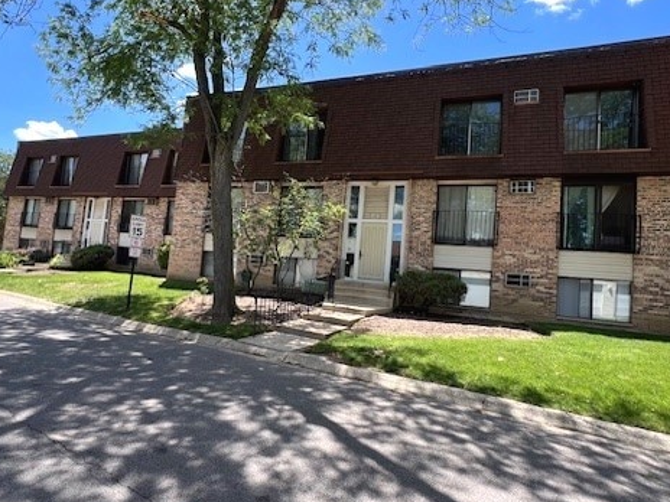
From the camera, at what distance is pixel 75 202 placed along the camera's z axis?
27911 millimetres

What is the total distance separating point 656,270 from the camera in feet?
43.4

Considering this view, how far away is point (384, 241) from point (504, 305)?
4.03 m

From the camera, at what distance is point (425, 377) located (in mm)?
7454

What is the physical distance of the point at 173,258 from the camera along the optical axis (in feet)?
62.4

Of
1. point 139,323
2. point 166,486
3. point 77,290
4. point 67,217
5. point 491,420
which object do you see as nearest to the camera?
point 166,486

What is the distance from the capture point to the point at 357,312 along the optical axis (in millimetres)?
12773

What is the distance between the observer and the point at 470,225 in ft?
49.3

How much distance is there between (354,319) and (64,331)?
21.2 feet

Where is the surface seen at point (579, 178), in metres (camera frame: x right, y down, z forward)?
(6.88, -2.07, 14.09)

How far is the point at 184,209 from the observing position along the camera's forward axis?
19.2 m

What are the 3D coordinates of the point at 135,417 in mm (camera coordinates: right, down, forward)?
(-2059, 1712, 4819)

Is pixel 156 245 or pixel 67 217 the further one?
pixel 67 217

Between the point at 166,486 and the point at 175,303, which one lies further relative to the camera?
the point at 175,303

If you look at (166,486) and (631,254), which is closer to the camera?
(166,486)

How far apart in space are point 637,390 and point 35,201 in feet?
109

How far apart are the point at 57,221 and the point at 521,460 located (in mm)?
30515

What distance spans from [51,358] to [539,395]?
23.1 feet

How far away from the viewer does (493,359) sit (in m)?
8.26

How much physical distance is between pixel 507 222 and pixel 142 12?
1123 centimetres

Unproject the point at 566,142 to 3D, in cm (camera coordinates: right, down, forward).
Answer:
(666, -316, 1436)

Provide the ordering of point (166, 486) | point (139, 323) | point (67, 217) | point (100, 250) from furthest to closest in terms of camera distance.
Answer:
1. point (67, 217)
2. point (100, 250)
3. point (139, 323)
4. point (166, 486)

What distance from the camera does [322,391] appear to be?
260 inches
